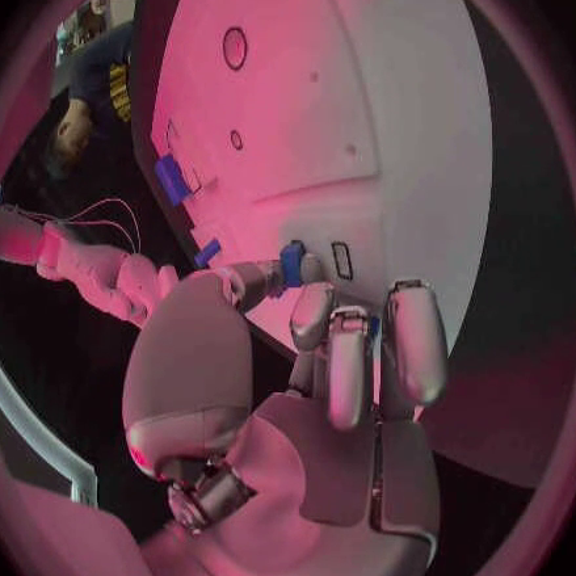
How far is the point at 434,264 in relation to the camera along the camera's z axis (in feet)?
0.247

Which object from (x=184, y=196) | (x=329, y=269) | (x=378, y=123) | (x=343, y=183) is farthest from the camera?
(x=184, y=196)

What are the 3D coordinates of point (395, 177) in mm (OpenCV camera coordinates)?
(50, -41, 68)

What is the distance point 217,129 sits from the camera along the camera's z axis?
115mm

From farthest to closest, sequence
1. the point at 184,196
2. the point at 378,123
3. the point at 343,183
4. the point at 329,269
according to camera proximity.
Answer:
the point at 184,196
the point at 329,269
the point at 343,183
the point at 378,123

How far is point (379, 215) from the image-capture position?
0.084 m

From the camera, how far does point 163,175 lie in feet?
0.642

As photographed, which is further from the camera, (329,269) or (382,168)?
(329,269)

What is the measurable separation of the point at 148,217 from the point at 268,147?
26.66 inches

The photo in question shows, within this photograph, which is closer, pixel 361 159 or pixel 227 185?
pixel 361 159

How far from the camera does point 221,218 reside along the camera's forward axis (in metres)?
0.209

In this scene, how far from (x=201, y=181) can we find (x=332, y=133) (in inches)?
5.59

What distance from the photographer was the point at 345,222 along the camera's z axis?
3.78 inches

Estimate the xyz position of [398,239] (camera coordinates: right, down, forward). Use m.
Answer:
(0.059, -0.021, 0.084)

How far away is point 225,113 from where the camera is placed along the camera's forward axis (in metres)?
0.100

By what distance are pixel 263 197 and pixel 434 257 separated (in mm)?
119

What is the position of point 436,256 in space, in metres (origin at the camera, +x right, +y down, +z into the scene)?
(0.076, -0.013, 0.073)

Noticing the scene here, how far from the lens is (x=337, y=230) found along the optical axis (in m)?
0.103

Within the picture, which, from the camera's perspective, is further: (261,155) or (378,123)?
(261,155)

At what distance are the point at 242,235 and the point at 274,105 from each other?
5.11 inches

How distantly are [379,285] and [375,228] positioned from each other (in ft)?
0.102

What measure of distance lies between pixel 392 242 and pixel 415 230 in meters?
0.014

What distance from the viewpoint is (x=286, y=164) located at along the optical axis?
97mm
